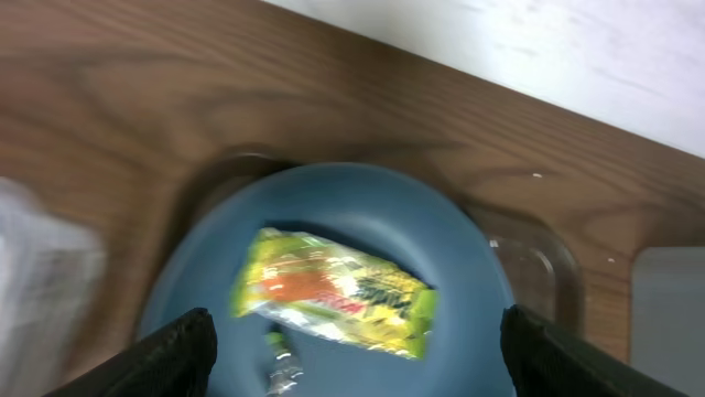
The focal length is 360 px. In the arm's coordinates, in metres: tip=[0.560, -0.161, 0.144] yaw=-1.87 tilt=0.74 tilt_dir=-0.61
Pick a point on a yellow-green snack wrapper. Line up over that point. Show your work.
Yellow-green snack wrapper: at (336, 292)
Where the gripper would land: (298, 304)
Gap right in the picture ≈ 0.022 m
Gap up in the picture ≈ 0.007 m
Picture right, in the arm's axes = (cos(yaw), sin(yaw)) = (cos(-1.87), sin(-1.87)) = (-0.295, -0.956)
Picture up, in the arm's axes = (-sin(yaw), cos(yaw)) = (0.956, -0.295)
Move = gap right × picture right + gap up × picture up = 0.022 × (-0.295, -0.956) + 0.007 × (0.956, -0.295) = (0.000, -0.023) m
New position = tip + move = (0.560, -0.161) + (0.000, -0.023) = (0.560, -0.184) m
Length of the move = √(0.000² + (-0.023)²) = 0.023 m
Lined up before the move (within 0.02 m)? 0.023 ≥ 0.02, so no
